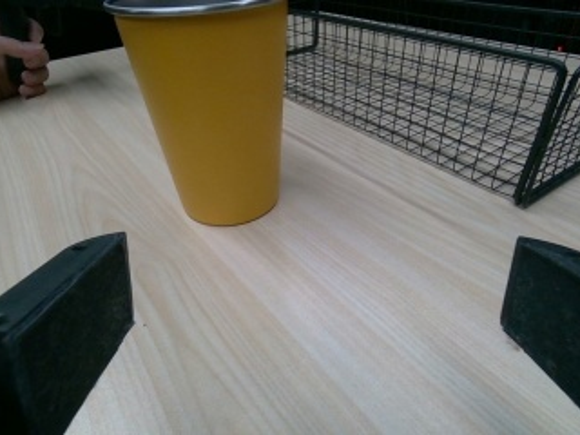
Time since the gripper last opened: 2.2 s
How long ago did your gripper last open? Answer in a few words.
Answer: 2.2 s ago
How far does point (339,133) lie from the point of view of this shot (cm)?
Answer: roughly 31.4 cm
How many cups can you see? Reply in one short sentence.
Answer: I can see one cup.
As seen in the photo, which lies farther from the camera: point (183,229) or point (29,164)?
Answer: point (29,164)
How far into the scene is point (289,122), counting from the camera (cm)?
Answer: roughly 33.5 cm
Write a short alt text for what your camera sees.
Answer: Yellow cup and black wire basket on a wooden table
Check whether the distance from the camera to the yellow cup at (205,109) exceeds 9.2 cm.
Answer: yes
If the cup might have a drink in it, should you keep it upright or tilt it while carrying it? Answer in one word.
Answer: Upright
